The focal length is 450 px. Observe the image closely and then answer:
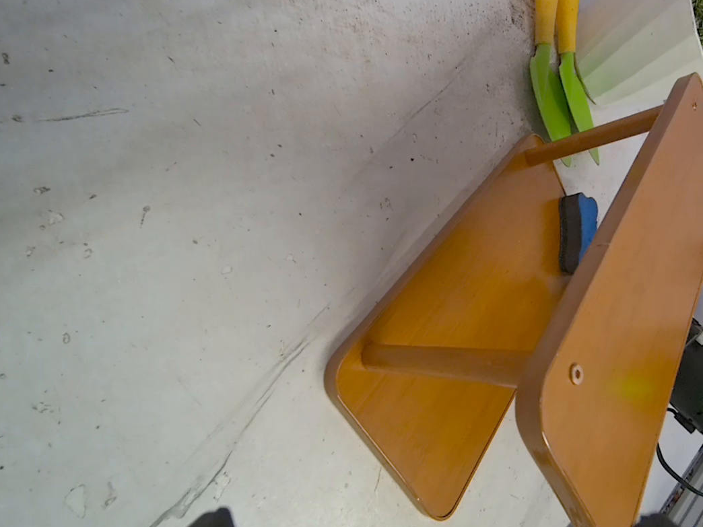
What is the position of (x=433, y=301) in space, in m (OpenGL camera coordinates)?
(0.058, -0.024, -0.308)

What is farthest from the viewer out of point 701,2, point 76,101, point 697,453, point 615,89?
point 697,453

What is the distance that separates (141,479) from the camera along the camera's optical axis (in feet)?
0.707

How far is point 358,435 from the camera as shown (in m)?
0.273

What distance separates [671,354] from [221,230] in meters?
0.244

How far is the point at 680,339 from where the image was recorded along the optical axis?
0.223 metres

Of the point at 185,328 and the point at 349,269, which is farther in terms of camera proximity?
the point at 349,269

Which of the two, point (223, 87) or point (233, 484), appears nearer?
point (233, 484)

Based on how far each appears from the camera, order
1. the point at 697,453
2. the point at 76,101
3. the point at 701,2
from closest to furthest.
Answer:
the point at 76,101
the point at 701,2
the point at 697,453

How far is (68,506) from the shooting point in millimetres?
202

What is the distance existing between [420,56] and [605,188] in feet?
0.950

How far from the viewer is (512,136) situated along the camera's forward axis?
0.394 m

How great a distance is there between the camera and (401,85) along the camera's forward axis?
0.324m

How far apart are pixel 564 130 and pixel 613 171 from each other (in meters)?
0.135

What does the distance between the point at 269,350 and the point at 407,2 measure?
251 millimetres

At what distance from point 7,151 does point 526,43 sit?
40.1cm

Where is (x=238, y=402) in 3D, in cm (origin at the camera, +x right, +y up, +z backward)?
(-5.4, -6.5, -24.1)

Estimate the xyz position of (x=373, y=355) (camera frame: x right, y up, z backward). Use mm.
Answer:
(15, -50, -265)

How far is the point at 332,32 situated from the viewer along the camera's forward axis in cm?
29.6

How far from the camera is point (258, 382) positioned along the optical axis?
24.7 cm

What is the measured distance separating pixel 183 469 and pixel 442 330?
0.554ft

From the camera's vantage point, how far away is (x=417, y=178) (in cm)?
32.4

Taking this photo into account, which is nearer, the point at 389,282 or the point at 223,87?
the point at 223,87
